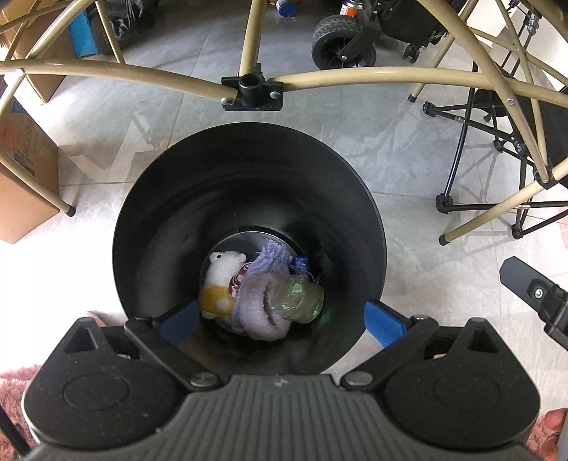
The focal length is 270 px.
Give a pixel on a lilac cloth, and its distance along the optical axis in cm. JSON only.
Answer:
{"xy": [259, 305], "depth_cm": 34.2}

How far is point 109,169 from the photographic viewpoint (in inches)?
19.03

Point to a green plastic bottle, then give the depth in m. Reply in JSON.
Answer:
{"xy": [302, 298], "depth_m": 0.321}

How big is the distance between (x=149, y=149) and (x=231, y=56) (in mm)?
360

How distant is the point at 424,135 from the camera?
59.1 cm

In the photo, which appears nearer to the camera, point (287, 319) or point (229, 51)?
point (287, 319)

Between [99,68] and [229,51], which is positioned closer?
[99,68]

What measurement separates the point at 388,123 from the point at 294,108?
23.9cm

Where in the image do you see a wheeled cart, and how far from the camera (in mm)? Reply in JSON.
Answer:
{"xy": [341, 39], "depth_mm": 505}

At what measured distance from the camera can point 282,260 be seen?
38.9cm

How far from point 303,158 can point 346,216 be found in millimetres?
70

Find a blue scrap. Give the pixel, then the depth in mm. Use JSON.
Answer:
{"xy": [302, 263], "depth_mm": 407}

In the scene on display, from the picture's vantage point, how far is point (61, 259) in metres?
0.417

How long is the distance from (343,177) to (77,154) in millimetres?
635

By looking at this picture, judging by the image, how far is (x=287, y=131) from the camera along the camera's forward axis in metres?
0.219

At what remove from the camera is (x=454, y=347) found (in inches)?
2.63

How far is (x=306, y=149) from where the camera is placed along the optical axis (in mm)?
230

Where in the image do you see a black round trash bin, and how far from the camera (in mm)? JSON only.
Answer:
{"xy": [149, 227], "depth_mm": 225}

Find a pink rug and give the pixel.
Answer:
(14, 387)

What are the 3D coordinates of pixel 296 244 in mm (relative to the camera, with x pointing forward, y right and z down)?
(421, 22, 11)

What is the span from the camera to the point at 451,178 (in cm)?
50.3

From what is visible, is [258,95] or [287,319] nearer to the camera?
[258,95]

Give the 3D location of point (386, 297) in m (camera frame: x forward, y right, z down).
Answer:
(0.466, 0.195, 0.115)
